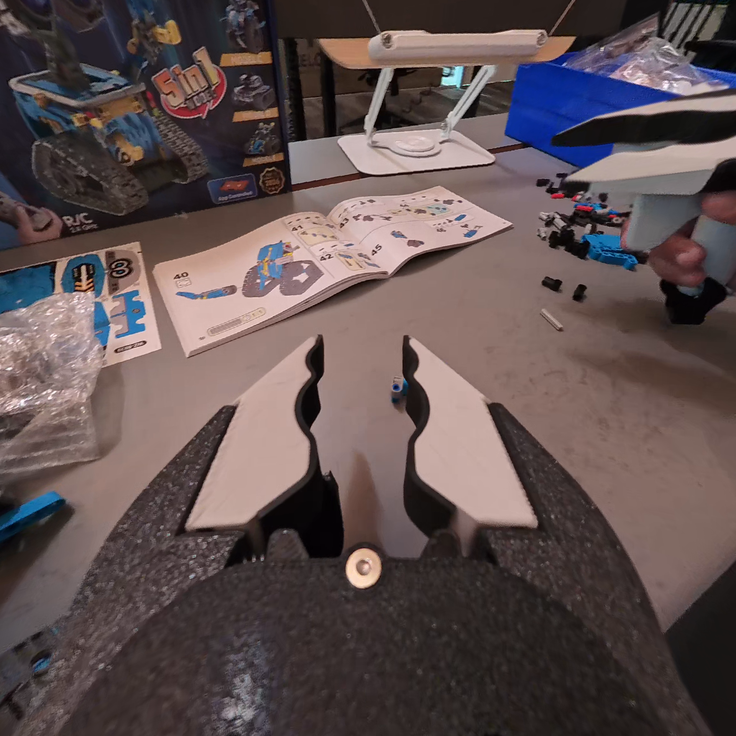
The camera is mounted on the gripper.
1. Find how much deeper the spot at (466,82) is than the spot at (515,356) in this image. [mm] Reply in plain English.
It's 3161 mm deeper.
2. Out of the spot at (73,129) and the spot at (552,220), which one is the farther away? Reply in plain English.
The farther one is the spot at (552,220).
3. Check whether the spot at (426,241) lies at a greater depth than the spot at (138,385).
Yep
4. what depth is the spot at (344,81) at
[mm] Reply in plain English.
About 2997 mm.
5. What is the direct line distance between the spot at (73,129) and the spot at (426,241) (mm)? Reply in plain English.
Roughly 328 mm in a straight line.
